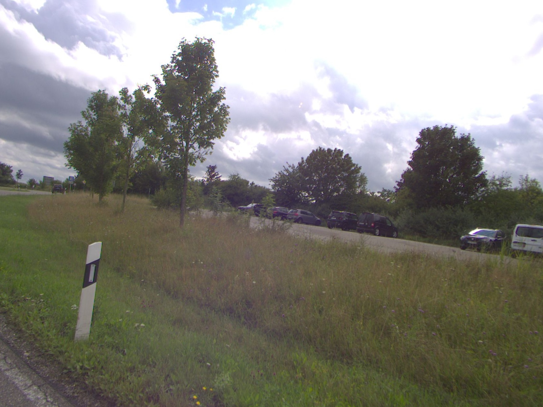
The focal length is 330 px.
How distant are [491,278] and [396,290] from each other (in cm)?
224

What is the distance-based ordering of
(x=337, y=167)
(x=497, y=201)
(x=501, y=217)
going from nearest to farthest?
(x=501, y=217) → (x=497, y=201) → (x=337, y=167)

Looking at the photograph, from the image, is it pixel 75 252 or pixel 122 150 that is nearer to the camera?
pixel 75 252

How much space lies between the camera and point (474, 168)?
34.5m

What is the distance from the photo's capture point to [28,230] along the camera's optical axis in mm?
10191

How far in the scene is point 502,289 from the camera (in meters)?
6.41

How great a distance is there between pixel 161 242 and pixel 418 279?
265 inches

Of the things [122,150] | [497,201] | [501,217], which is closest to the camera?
[122,150]

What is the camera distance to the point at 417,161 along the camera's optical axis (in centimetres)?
3431

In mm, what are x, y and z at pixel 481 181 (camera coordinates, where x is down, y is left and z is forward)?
(-2020, -20058, 33280)

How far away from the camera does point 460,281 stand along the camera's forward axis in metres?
6.12

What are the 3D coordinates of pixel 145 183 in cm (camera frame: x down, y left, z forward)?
(-374, 2506, 6533)

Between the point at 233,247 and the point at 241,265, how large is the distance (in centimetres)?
135

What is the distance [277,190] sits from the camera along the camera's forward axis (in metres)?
50.8

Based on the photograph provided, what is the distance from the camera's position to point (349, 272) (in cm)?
632

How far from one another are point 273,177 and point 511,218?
102ft

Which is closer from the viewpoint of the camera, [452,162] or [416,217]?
[416,217]

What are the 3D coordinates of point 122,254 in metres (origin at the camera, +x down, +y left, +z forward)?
(1.26, 3.79, 8.30)

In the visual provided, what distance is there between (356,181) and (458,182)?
40.3 ft

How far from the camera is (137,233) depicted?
9976 mm

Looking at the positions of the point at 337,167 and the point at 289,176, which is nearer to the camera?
the point at 337,167

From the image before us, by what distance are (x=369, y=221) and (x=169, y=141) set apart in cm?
2047

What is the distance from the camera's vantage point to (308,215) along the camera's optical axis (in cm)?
3561
